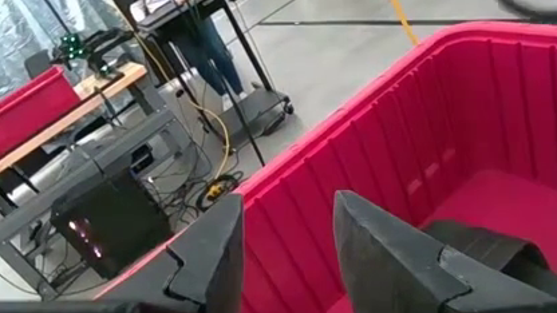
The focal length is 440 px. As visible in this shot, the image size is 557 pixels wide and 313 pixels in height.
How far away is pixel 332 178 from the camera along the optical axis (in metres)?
0.46

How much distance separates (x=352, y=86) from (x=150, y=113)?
1287 mm

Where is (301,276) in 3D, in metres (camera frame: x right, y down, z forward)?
(0.024, 0.127, 0.473)

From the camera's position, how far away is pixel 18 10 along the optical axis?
3.37m

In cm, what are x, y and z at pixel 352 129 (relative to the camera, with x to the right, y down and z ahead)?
(7.5, -2.9, 45.1)

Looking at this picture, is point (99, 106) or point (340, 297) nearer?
point (340, 297)

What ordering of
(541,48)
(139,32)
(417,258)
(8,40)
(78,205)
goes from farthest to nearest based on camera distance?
(8,40) → (139,32) → (78,205) → (541,48) → (417,258)

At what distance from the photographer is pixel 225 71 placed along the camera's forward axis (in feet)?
9.99

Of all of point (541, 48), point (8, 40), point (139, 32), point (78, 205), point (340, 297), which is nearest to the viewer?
point (541, 48)

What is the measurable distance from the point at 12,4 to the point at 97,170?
213.4 centimetres

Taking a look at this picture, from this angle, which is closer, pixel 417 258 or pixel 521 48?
pixel 417 258

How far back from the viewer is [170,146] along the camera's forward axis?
2.79 metres

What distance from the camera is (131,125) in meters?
2.64

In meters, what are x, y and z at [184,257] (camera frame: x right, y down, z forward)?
(-0.015, 0.016, 0.070)

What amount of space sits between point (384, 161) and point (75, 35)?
8.471 ft

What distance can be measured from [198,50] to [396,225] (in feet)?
9.71

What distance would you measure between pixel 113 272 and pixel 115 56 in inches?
52.93

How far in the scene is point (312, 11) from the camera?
169.91 inches

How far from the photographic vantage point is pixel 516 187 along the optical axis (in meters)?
0.55

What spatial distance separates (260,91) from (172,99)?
64.6 cm

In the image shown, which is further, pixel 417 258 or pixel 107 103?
pixel 107 103

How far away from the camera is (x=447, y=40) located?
0.49 metres

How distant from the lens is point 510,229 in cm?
50.8
